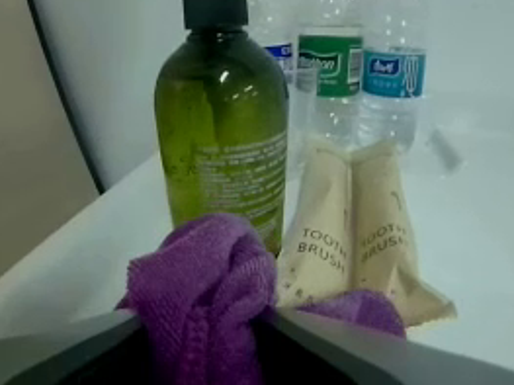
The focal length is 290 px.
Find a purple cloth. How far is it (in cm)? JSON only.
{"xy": [204, 358], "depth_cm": 7.6}
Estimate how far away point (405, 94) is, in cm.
25.0
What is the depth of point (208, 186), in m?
0.120
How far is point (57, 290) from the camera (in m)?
0.142
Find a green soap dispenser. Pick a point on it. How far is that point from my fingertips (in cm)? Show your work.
Where the fingertips would meet: at (201, 306), depth ≈ 10.7 cm
Green soap dispenser: at (221, 129), depth ≈ 11.0 cm
Ahead = object depth − fingertip depth = 11.0 − 10.7 = 0.3 cm
Right of the fingertips ≈ 0.8 cm
Down from the fingertips ≈ -6.7 cm
Total distance = √(ahead² + right² + down²) = √(0.3² + 0.8² + (-6.7)²) = 6.8 cm
